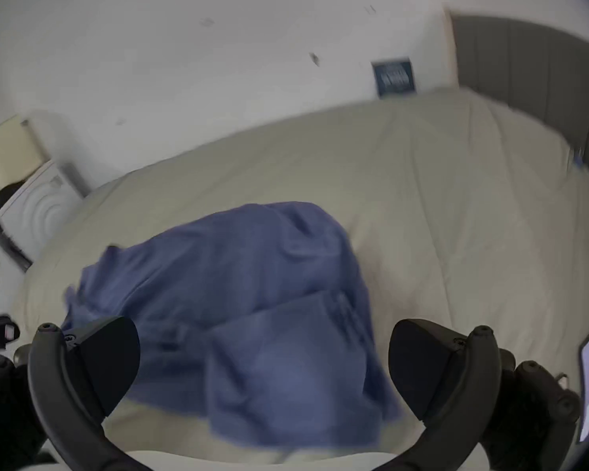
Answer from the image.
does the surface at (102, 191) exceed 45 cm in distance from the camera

yes

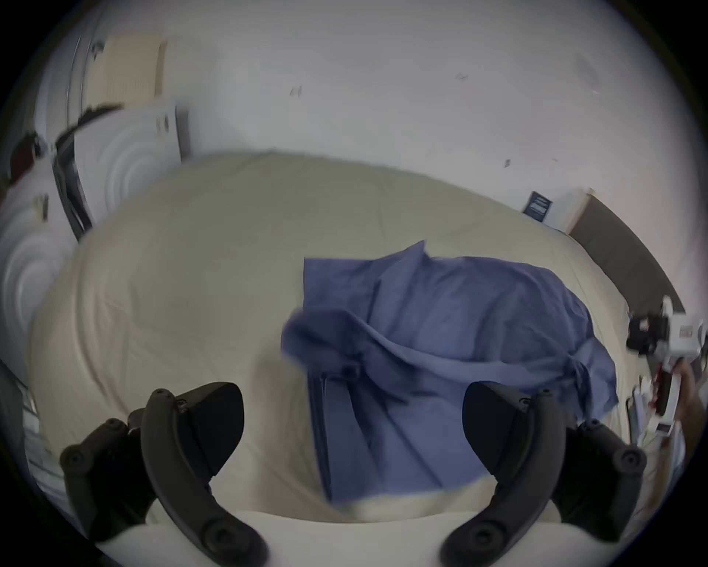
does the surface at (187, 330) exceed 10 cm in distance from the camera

yes

